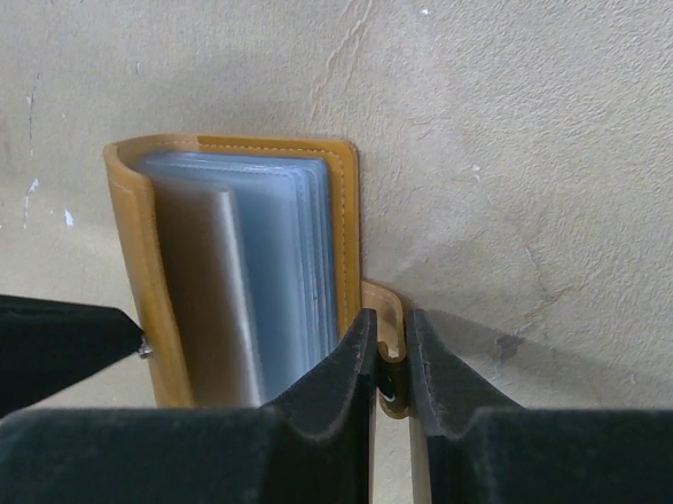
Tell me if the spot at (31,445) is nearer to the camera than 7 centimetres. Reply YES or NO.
YES

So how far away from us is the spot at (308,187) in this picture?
about 15 centimetres

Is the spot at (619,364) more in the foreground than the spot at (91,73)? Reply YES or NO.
YES

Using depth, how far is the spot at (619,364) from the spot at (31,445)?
about 13 centimetres

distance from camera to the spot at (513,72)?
about 12 centimetres

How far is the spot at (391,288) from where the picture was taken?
about 15 centimetres

